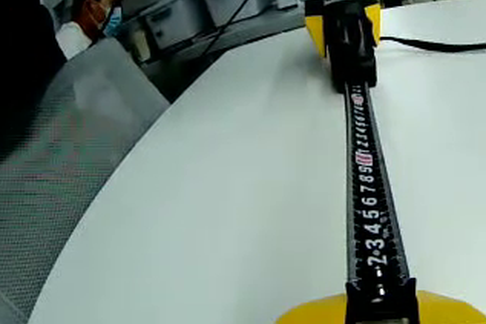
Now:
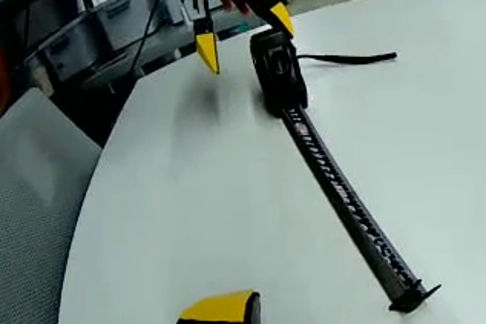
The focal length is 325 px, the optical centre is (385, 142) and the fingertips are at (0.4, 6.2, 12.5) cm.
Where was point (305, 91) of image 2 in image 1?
[375, 67]
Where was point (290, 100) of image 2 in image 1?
[356, 76]
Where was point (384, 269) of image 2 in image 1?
[369, 262]
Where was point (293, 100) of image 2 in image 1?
[360, 76]
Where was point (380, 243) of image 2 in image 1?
[387, 232]
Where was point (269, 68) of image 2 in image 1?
[334, 36]
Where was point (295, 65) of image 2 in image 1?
[366, 39]
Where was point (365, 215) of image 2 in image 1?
[385, 196]
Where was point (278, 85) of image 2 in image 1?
[342, 55]
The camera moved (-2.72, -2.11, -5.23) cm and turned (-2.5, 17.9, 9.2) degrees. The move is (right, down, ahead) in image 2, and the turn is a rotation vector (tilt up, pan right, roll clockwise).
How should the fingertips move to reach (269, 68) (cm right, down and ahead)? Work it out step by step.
Match in image 1: (334, 36)
Lens distortion: too large to triangulate
Depth by eye ≈ 31.6 cm
Right of the camera ≈ -12.1 cm
Down from the camera ≈ -7.7 cm
From the fingertips = (right, down, depth) - fingertips = (-12.1, -7.7, 31.6) - (0.4, 6.2, 12.5) = (-12.5, -13.9, 19.1) cm
Between the fingers? no
